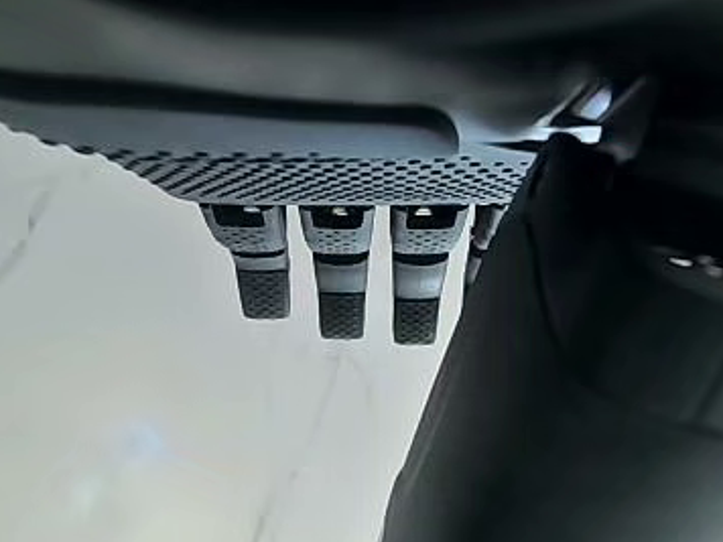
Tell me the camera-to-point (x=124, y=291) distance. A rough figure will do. 70 centimetres
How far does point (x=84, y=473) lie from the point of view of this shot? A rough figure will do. 64 centimetres
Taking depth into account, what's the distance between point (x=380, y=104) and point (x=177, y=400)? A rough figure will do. 70 centimetres
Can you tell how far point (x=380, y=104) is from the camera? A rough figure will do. 6 centimetres
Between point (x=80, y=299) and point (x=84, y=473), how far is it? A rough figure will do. 18 centimetres
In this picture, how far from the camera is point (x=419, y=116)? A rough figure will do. 6 centimetres
